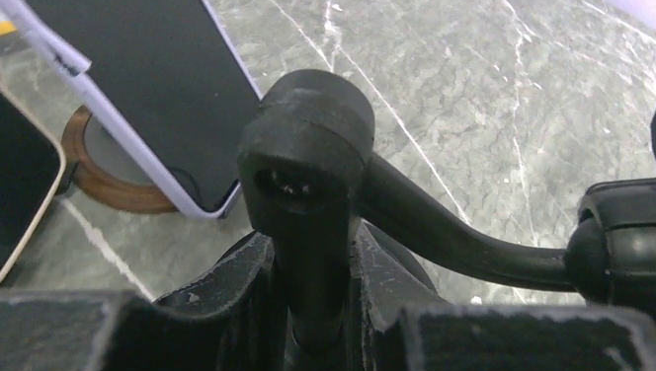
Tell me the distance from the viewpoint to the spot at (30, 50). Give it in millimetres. About 263 mm
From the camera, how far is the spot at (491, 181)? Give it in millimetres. About 285 mm
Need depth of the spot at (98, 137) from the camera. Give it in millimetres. About 224 mm
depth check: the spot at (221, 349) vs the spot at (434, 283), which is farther The spot at (434, 283)
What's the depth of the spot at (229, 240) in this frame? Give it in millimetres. About 220 mm
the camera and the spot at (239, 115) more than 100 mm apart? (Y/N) Y
